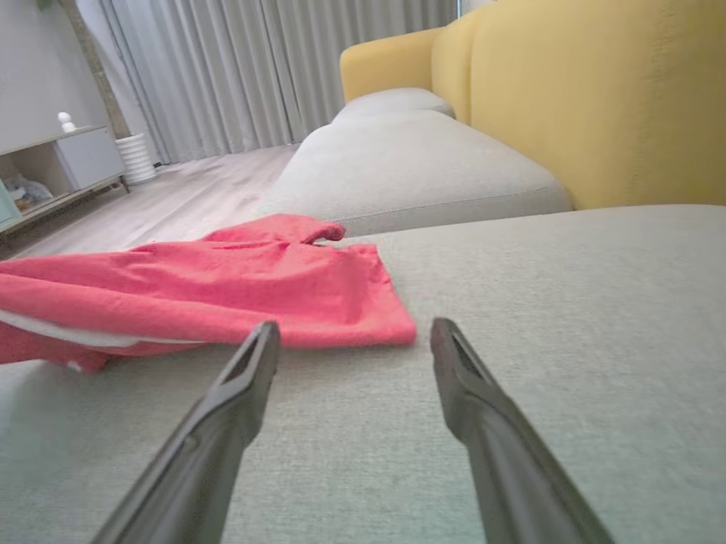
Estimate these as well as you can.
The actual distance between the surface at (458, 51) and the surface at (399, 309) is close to 65.0in.
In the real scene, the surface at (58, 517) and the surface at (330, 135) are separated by 46.7in, point to point.
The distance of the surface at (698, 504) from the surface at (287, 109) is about 149.7in.
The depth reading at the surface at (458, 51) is 62.1in.
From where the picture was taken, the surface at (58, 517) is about 6.6in away.
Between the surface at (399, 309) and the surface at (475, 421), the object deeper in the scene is the surface at (399, 309).
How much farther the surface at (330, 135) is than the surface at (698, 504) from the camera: 42.3in.
